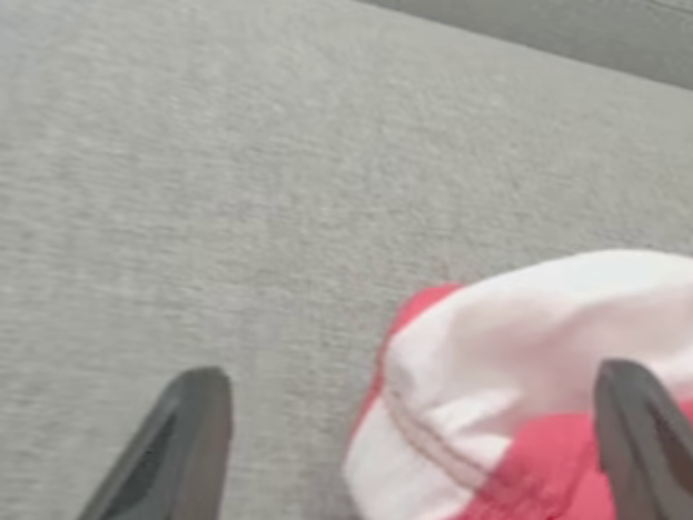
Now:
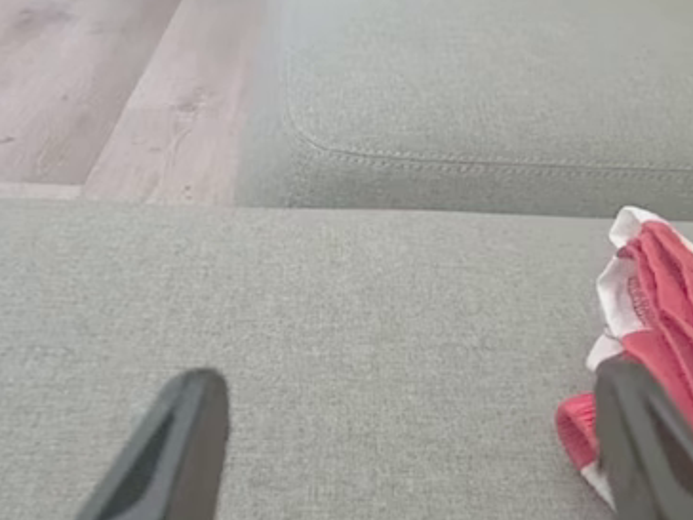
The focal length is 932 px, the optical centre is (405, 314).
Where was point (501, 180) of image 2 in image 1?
out of view
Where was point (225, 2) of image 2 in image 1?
out of view
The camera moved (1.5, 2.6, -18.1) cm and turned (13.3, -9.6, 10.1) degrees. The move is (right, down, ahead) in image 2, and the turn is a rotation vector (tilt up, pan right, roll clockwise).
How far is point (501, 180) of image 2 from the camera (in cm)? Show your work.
Match in image 1: out of view, so can't triangulate
Depth ≈ 63.4 cm
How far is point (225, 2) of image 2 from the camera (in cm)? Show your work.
Match in image 1: out of view, so can't triangulate
Depth ≈ 213.6 cm
